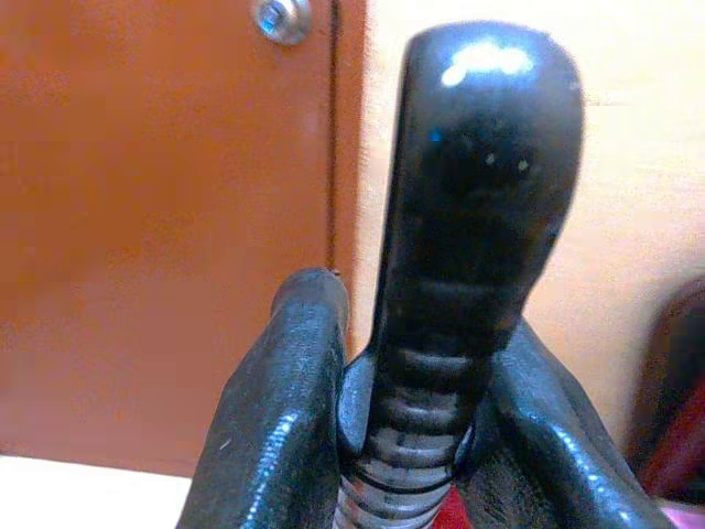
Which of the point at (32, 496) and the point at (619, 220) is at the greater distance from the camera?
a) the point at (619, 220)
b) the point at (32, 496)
b)
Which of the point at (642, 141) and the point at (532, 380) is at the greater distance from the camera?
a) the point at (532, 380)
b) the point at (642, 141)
b)
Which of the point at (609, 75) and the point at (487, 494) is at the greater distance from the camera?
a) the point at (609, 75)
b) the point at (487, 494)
a)
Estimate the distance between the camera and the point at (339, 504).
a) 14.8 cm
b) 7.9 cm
b)
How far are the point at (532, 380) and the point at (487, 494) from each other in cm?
1.8 cm
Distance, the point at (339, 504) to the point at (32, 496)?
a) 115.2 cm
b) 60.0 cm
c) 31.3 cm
a)
